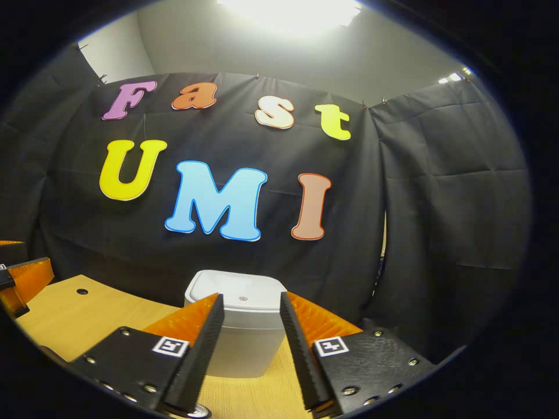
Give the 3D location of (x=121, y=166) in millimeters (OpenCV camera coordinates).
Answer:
(-646, -218, 553)

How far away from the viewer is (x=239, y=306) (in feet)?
0.773

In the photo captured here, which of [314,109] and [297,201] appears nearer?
[297,201]

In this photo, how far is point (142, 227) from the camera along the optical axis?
56.8cm

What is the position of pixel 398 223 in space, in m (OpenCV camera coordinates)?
(0.495, 0.061, 0.655)

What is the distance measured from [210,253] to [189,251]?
0.080m

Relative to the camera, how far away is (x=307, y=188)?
750mm

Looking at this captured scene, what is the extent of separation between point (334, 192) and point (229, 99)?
2.282 feet

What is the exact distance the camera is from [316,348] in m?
0.066

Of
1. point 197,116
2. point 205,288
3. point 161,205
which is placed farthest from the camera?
point 197,116

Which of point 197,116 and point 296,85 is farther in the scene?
point 296,85

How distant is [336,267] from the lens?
75.6cm

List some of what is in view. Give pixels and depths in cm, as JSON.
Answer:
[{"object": "white garbage bin", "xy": [244, 326], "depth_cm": 23.1}]

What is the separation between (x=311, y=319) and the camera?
10.5cm

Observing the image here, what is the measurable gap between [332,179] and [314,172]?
0.302 feet

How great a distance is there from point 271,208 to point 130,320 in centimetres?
67.0

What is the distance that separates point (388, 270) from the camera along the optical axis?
628mm

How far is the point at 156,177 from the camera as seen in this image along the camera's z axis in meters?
0.598
